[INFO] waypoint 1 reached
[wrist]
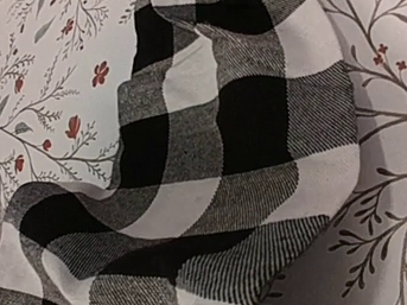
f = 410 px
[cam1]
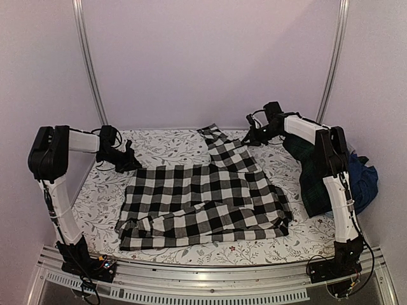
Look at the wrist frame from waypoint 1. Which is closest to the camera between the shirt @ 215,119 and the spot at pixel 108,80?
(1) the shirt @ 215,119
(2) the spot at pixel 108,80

1

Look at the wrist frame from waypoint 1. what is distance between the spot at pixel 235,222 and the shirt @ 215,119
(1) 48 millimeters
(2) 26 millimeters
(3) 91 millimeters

1

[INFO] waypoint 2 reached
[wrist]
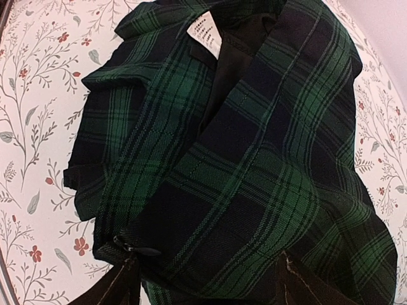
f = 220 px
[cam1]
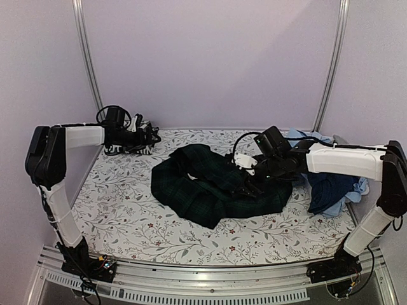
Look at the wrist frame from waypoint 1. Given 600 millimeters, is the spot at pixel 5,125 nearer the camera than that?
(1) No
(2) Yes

2

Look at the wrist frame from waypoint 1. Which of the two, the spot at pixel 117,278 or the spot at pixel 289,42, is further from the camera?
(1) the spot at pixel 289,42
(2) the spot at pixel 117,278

1

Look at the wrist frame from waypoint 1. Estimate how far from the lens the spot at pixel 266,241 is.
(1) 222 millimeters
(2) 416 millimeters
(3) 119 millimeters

3

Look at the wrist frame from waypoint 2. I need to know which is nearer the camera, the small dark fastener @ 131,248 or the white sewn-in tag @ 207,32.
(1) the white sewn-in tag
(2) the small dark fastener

2

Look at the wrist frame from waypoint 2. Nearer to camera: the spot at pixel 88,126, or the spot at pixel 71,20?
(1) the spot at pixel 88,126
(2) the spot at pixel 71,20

1

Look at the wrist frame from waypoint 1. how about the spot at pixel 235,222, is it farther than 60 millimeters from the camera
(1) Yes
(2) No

1

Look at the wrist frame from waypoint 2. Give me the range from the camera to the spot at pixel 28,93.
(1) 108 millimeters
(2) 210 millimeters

2

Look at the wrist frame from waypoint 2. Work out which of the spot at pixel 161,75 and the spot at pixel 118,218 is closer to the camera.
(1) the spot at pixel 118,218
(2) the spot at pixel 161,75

1

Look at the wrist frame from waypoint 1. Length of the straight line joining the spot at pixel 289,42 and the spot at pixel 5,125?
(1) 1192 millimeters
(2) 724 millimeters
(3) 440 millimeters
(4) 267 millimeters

4

